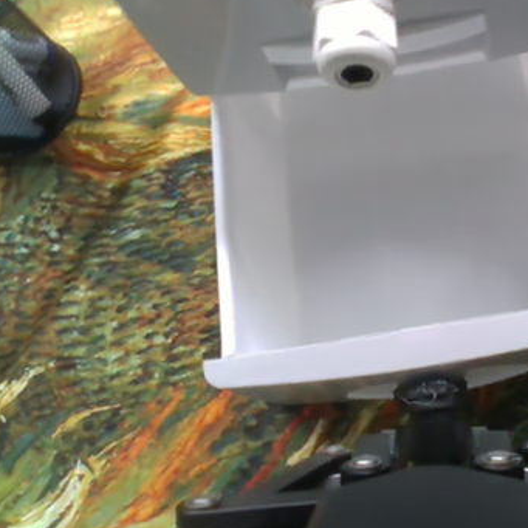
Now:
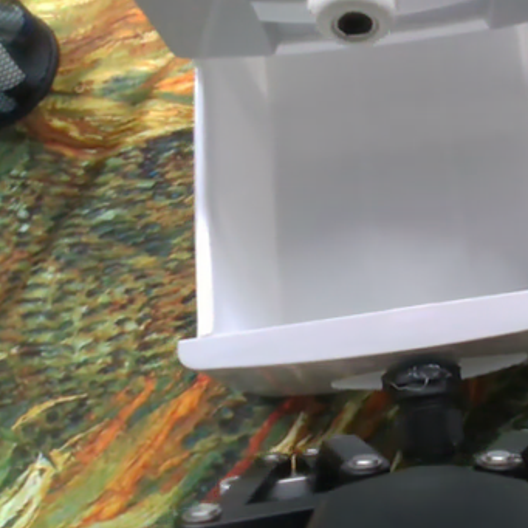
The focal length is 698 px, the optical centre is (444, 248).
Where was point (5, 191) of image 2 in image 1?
[36, 213]
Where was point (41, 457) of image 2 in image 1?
[79, 463]
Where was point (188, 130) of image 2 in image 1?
[206, 152]
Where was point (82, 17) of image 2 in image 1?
[102, 44]
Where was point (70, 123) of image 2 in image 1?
[94, 146]
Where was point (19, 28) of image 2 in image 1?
[44, 59]
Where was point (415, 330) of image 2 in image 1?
[422, 349]
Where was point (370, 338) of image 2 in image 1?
[381, 357]
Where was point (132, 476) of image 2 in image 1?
[164, 480]
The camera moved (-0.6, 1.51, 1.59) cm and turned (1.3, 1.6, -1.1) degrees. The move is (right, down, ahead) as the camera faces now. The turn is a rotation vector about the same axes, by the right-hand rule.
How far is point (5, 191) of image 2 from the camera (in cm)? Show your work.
In image 1: (36, 213)
Lens distortion: small
Corrected for the turn = (36, 213) rotated by (-1.3, -1.6, 1.1) degrees = (10, 220)
Parallax in y = 220 - 191 = 29 px
Pixels from centre = 220 - 248 = -28 px
Depth = (focal length * move down - pixels from centre * move ahead) / parallax = (698 * 1.51 - (-28) * 1.59) / 29 = (1053.98 - (-44.52)) / 29 = 1098.5 / 29 = 37.9 cm
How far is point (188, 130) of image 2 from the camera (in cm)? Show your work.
In image 1: (206, 152)
Lens distortion: small
Corrected for the turn = (206, 152) rotated by (-1.3, -1.6, 1.1) degrees = (187, 162)
Parallax in y = 162 - 130 = 32 px
Pixels from centre = 162 - 248 = -86 px
Depth = (focal length * move down - pixels from centre * move ahead) / parallax = (698 * 1.51 - (-86) * 1.59) / 32 = (1053.98 - (-136.74)) / 32 = 1190.72 / 32 = 37.2 cm
